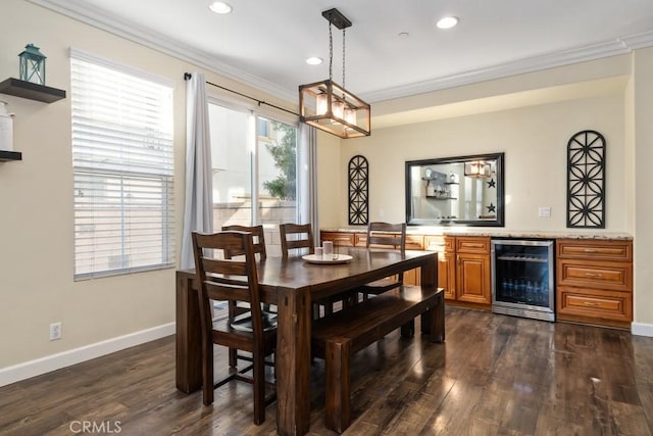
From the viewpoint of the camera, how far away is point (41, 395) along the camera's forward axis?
7.82ft

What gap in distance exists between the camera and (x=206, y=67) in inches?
154

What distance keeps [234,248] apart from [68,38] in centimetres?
225

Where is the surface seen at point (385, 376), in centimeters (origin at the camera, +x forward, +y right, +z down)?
(263, 41, 109)

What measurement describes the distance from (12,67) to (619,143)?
18.1 ft

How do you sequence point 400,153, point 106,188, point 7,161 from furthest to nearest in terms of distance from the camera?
point 400,153 → point 106,188 → point 7,161

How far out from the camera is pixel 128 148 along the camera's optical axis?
10.8ft

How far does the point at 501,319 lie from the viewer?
4.09 meters

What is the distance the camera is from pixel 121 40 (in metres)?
3.20

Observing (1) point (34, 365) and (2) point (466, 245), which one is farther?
(2) point (466, 245)

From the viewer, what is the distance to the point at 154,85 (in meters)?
3.47

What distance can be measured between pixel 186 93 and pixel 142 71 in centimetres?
45

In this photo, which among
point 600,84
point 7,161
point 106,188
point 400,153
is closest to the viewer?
point 7,161

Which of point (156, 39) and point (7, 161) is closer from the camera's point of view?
point (7, 161)

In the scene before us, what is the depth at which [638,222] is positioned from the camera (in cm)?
353

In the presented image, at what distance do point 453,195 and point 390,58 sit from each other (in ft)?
6.68

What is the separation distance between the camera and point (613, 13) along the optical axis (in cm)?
309

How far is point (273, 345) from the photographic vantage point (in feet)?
7.18

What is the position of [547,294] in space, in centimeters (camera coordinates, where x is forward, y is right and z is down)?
(402, 234, 81)

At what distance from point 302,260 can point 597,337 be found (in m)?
2.81

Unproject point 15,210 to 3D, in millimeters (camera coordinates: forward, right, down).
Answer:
(2588, -2113, -49)

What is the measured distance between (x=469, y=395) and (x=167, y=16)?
3560mm

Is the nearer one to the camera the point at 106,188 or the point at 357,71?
the point at 106,188
